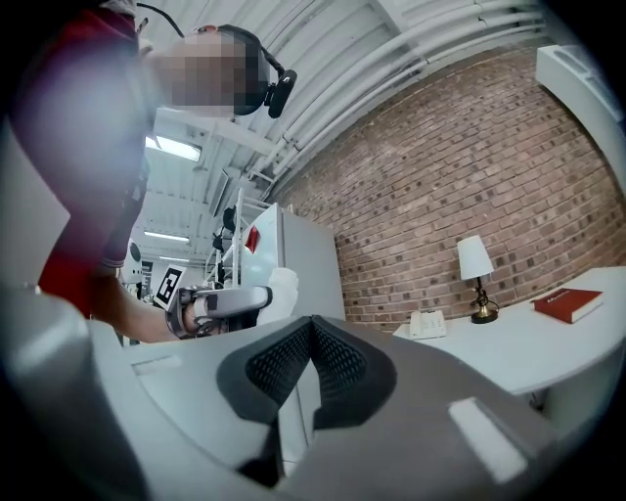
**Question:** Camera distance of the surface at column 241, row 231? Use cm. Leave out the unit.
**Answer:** 127.5

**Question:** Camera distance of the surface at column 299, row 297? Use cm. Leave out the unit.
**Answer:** 74.2

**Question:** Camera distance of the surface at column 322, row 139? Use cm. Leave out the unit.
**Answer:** 142.0

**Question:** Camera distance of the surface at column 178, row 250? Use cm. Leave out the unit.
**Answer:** 466.0

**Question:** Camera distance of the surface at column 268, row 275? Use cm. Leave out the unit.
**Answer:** 74.3

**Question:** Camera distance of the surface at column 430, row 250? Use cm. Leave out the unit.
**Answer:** 71.8

